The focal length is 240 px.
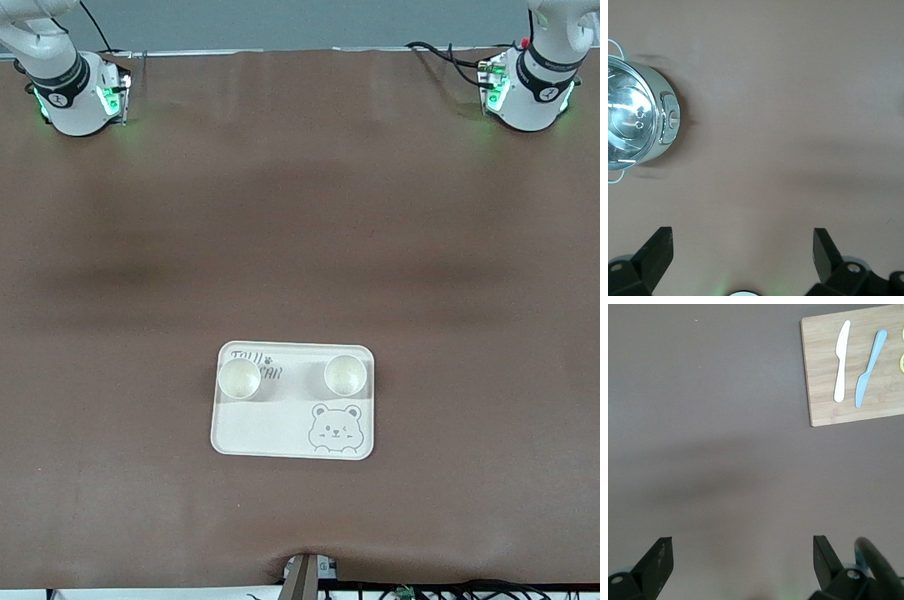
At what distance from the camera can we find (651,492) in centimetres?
59.5

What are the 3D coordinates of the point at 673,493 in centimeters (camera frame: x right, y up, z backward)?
(-20.5, -10.2, -59.6)

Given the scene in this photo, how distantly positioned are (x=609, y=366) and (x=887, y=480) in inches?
28.36

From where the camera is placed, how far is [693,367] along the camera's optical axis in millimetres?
543

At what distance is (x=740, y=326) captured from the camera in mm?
528

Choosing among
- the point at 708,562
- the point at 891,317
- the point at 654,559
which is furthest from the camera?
the point at 708,562

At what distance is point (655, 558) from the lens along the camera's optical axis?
0.413 feet

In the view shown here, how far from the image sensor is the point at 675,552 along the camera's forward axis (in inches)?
24.54

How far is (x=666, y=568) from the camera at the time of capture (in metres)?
0.142

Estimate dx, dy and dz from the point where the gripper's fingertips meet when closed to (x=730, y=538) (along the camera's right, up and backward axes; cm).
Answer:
(-5.6, -16.3, -45.6)

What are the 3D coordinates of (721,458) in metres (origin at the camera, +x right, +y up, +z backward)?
(-0.084, -0.017, -0.582)

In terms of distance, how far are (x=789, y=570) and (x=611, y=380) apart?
0.650 meters

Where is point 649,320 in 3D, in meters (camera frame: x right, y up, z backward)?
(-0.234, 0.290, -0.524)

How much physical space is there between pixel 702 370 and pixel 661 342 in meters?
0.108

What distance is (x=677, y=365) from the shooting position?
1.779ft

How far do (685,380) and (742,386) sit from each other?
0.132 meters

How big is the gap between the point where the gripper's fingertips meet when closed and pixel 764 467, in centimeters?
42.5

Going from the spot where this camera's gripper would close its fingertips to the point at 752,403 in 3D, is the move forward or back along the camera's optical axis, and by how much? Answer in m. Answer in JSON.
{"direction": "forward", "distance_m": 0.395}

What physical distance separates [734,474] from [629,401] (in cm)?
29.8

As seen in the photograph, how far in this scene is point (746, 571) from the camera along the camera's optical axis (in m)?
0.637

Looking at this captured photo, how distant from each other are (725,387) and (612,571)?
22.25 inches

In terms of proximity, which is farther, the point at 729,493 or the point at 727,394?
the point at 729,493

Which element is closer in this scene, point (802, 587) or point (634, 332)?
point (634, 332)

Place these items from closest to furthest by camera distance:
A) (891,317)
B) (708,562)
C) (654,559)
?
(654,559), (891,317), (708,562)

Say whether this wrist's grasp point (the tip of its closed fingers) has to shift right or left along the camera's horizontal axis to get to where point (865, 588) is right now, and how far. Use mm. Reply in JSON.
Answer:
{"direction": "right", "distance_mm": 53}

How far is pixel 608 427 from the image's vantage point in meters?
0.566

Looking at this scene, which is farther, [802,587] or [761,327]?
[802,587]
